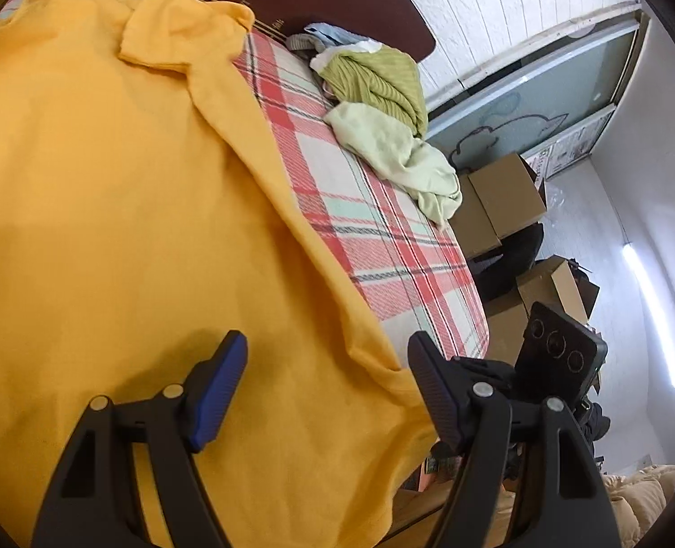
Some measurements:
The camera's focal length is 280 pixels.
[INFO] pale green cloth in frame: true
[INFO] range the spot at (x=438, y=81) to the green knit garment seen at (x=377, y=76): 0.372 metres
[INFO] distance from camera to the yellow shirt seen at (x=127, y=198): 0.099 metres
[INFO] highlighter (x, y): highlighter not visible
